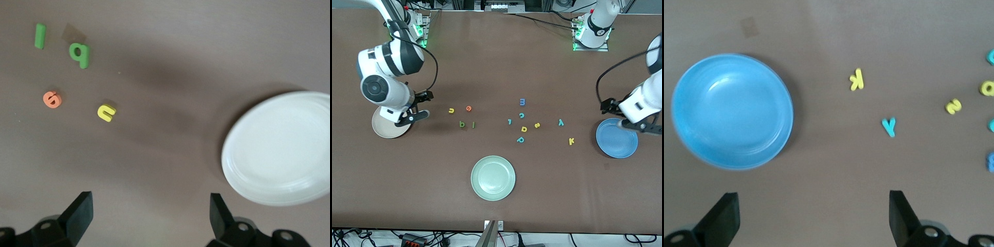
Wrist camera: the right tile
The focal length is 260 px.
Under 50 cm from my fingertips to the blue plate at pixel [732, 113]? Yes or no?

Yes.

